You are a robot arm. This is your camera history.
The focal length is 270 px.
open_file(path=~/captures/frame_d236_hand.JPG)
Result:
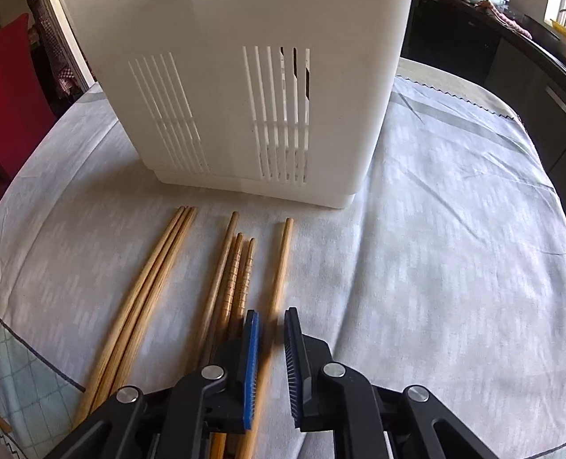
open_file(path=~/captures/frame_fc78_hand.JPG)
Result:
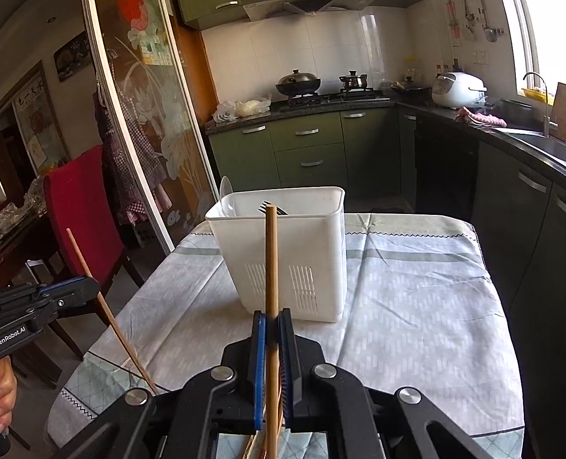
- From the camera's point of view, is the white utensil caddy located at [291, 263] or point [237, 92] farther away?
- point [237, 92]
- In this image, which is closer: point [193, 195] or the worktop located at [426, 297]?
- the worktop located at [426, 297]
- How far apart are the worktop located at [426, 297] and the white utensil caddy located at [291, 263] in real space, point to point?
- 19.9 centimeters
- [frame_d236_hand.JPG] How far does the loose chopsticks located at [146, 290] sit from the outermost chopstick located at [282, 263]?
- 7.6 centimeters
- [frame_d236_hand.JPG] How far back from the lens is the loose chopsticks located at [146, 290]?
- 13.3 centimeters
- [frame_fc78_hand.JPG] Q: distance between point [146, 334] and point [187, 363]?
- 10.4 centimeters
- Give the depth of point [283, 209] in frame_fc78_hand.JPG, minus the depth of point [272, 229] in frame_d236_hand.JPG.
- 16.2 centimeters
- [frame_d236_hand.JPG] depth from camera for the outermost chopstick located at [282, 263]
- 13.8 centimeters
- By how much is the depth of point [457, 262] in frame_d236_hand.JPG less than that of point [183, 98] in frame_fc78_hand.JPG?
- 131.1 centimeters
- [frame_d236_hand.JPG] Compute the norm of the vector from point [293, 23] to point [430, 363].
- 15.5 centimeters
